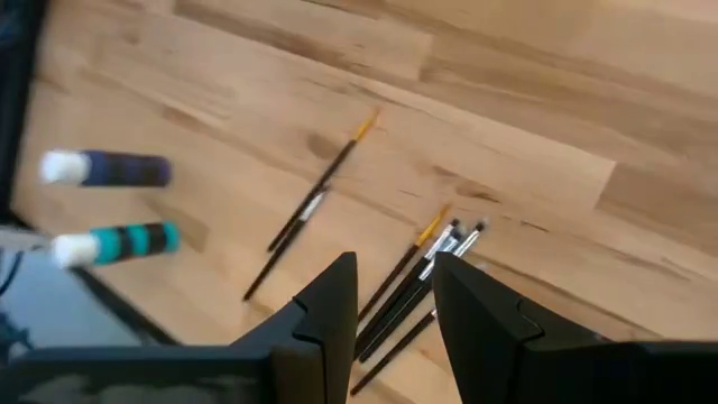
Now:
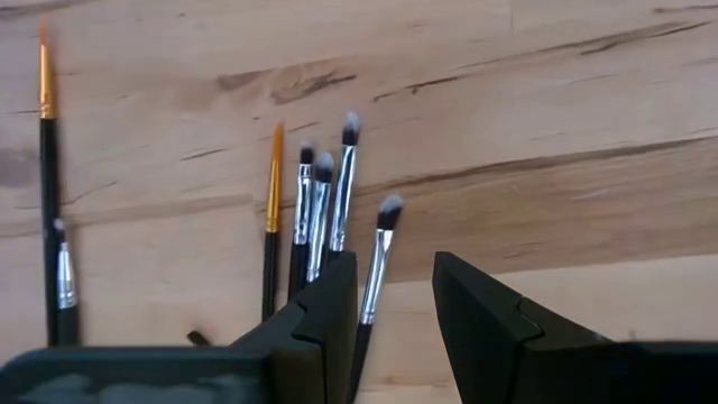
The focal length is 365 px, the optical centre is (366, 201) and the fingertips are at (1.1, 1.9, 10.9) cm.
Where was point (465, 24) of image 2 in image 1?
[566, 210]
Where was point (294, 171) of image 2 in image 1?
[445, 225]
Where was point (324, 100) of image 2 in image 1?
[478, 204]
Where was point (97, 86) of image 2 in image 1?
[385, 140]
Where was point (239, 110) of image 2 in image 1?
[437, 185]
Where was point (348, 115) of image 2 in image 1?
[485, 217]
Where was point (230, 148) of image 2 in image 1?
[422, 198]
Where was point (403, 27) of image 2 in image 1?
[535, 194]
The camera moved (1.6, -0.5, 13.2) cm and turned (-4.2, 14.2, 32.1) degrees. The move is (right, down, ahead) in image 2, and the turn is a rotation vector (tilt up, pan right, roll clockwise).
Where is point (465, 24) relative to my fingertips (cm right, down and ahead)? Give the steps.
Same point in image 1: (566, 210)
Lens distortion: small
With the camera's turn undone = (566, 210) rotated by (4.2, -14.2, -32.1) degrees = (436, 109)
Disparity in y = 109 − 24 = 85 px
Pixels from centre = 109 − 201 = -92 px
Depth = (focal length × move down − pixels from centre × move ahead) ÷ disparity = (365 × (-0.5) − (-92) × 13.2) ÷ 85 = (-182.5 − (-1214.4)) ÷ 85 = 1031.9 ÷ 85 = 12.1 cm
Right of the camera = (x − centre x) × depth ÷ focal length = (465 − 366) × 12.1 ÷ 365 = 3.3 cm
Down from the camera = (y − centre y) × depth ÷ focal length = (24 − 201) × 12.1 ÷ 365 = -5.9 cm
Offset = (right, down, depth) − fingertips = (3.3, -5.9, 12.1) − (1.1, 1.9, 10.9) = (2.2, -7.8, 1.2) cm
Between the fingers? no
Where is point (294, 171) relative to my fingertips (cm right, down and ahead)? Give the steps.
Same point in image 1: (445, 225)
Lens distortion: small
With the camera's turn undone = (445, 225) rotated by (4.2, -14.2, -32.1) degrees = (351, 179)
Disparity in x = 351 − 294 = 57 px
Pixels from centre = 351 − 366 = -15 px
Depth = (focal length × move right − pixels from centre × move ahead) ÷ disparity = (365 × 1.6 − (-15) × 13.2) ÷ 57 = (584 − (-198)) ÷ 57 = 782 ÷ 57 = 13.7 cm
Right of the camera = (x − centre x) × depth ÷ focal length = (294 − 366) × 13.7 ÷ 365 = -2.7 cm
Down from the camera = (y − centre y) × depth ÷ focal length = (171 − 201) × 13.7 ÷ 365 = -1.1 cm
Offset = (right, down, depth) − fingertips = (-2.7, -1.1, 13.7) − (1.1, 1.9, 10.9) = (-3.8, -3.0, 2.8) cm
Between the fingers? no
